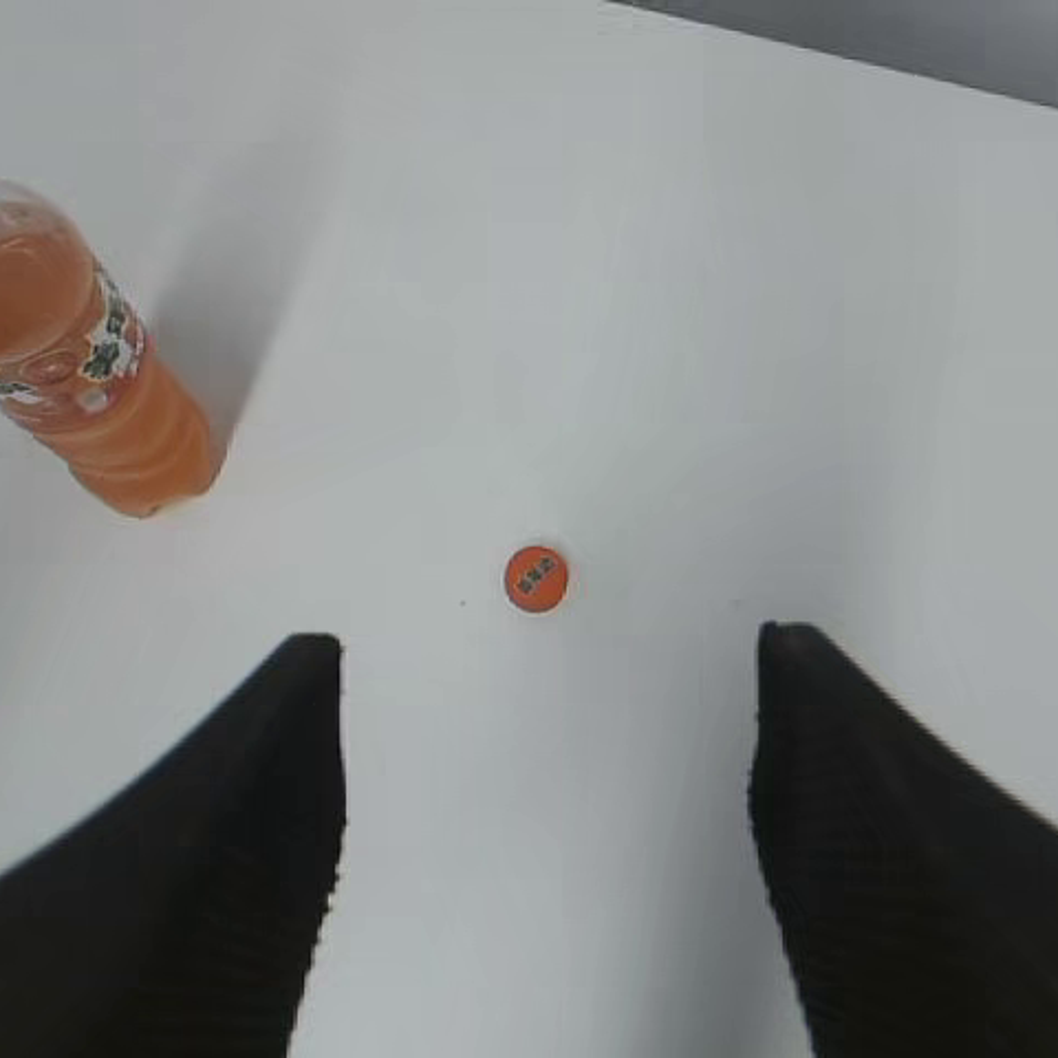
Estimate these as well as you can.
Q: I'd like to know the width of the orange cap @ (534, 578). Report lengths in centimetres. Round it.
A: 3 centimetres
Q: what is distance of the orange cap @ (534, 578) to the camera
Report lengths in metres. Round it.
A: 0.49 metres
